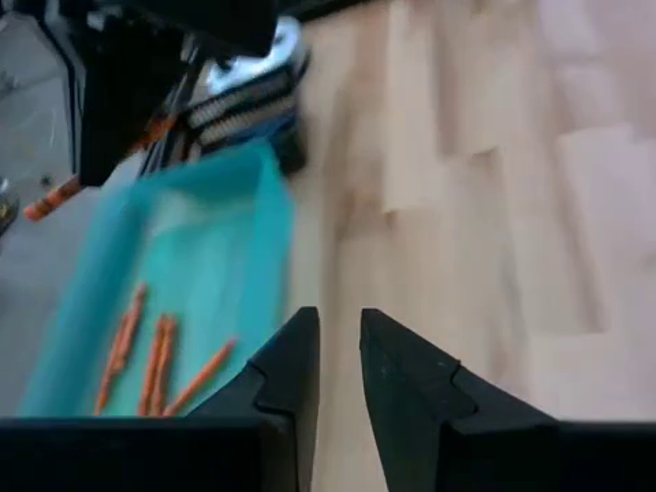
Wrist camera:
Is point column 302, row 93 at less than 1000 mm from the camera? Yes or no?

Yes.

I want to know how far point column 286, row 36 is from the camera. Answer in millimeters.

Approximately 510 mm.

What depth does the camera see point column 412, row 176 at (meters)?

It's 0.370 m away.

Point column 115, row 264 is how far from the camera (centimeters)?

Its depth is about 41.8 cm.

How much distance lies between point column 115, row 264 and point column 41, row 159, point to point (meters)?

Straight line: 2.836 m.

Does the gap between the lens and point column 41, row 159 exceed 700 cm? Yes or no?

No.

